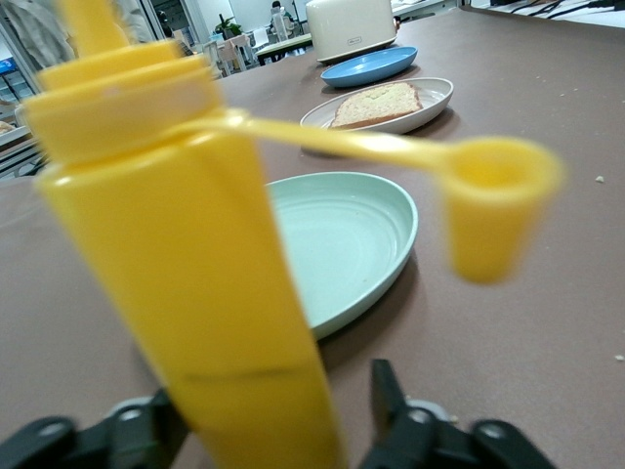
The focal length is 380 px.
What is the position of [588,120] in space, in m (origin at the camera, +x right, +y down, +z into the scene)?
(0.248, -0.105, 0.339)

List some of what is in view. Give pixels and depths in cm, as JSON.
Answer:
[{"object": "upright yellow squeeze bottle", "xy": [205, 292], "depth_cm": 8.1}]

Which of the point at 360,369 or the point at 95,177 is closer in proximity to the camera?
the point at 95,177

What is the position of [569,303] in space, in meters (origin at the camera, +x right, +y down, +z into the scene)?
(0.124, 0.033, 0.182)

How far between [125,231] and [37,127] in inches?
0.88

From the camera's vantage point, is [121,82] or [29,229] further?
[29,229]

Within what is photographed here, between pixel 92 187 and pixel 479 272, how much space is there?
0.617ft

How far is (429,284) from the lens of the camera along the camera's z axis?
219mm

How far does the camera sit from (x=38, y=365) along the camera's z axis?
25.6cm

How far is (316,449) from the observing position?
0.123m

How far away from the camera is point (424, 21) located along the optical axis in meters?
1.309

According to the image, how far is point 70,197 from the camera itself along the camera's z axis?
66 millimetres

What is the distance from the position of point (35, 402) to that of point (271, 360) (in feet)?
0.705

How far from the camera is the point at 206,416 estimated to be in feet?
0.338

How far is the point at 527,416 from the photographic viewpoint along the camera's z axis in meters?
0.144

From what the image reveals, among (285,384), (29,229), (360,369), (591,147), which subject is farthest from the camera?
(29,229)

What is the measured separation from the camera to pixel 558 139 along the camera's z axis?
0.326 metres

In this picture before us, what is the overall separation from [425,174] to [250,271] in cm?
28.6
